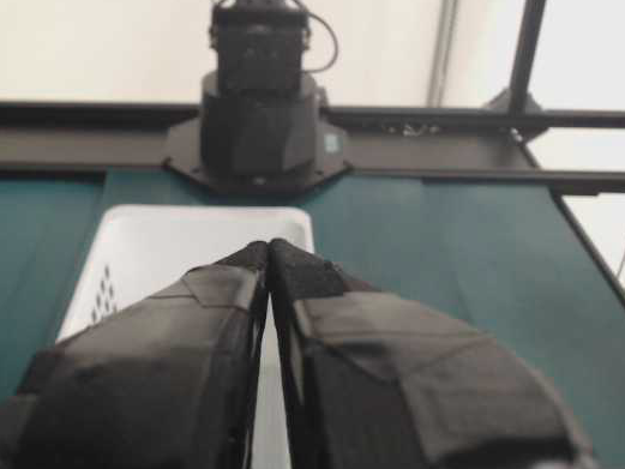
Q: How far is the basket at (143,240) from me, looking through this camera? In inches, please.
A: Around 20.6 inches
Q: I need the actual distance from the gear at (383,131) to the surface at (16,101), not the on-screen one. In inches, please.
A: I can't answer that: there isn't a gear in the photo.
